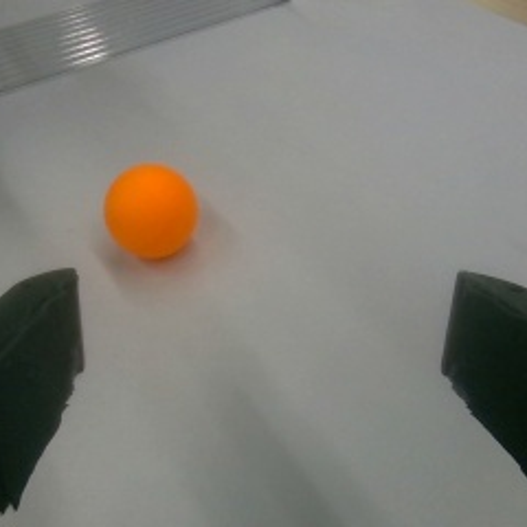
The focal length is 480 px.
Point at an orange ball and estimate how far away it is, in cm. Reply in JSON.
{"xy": [150, 205], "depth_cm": 19.3}
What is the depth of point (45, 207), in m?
0.24
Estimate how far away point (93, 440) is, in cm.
16.8
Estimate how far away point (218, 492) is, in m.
0.16
